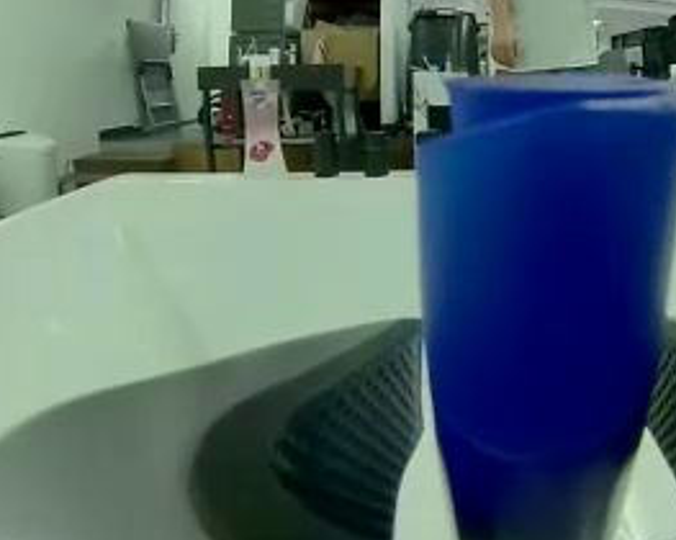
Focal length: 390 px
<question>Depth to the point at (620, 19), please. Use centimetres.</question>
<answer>The point at (620, 19) sits about 490.8cm away.</answer>
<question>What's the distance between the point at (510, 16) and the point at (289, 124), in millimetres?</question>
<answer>The distance is about 2024mm.</answer>
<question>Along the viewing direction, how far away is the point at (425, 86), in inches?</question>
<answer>Close to 84.5in.</answer>
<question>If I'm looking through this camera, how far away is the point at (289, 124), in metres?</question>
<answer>I'd say 2.784m.</answer>
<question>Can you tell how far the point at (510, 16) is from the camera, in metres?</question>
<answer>Its depth is about 0.970m.</answer>
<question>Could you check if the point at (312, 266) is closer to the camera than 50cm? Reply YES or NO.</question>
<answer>NO.</answer>
